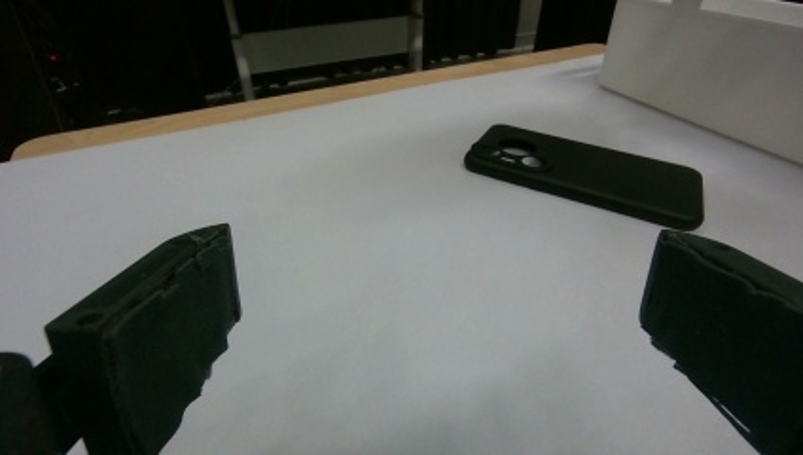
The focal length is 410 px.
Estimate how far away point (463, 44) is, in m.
2.431
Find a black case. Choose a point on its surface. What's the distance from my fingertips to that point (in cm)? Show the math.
Where the fingertips would meet: at (436, 255), depth ≈ 11.4 cm
Black case: at (586, 175), depth ≈ 29.6 cm
Forward = object depth - fingertip depth = 29.6 - 11.4 = 18.2 cm
Right of the fingertips ≈ 12.3 cm
Down from the fingertips ≈ -4.6 cm
Straight-line distance = √(forward² + right² + down²) = √(18.2² + 12.3² + (-4.6)²) = 22.4 cm
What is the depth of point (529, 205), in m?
0.282
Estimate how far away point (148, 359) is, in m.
0.062
